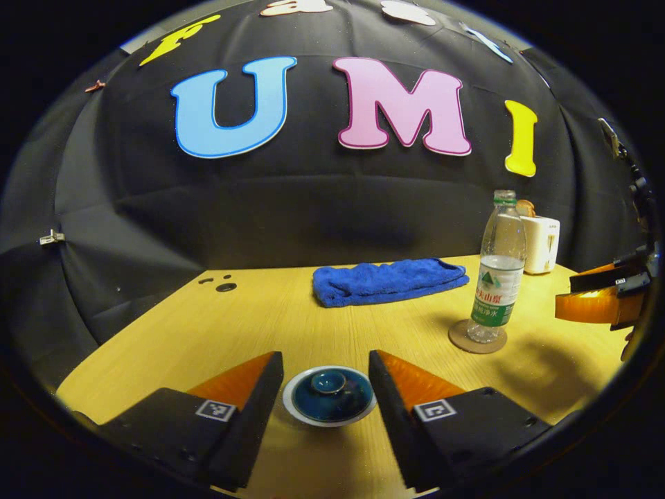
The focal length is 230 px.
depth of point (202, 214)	50.5 centimetres
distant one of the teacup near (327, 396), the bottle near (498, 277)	the bottle
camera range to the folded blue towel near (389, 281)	44.9 centimetres
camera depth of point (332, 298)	41.1 centimetres
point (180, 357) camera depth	23.2 centimetres
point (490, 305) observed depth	22.2 centimetres
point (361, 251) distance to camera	59.4 centimetres
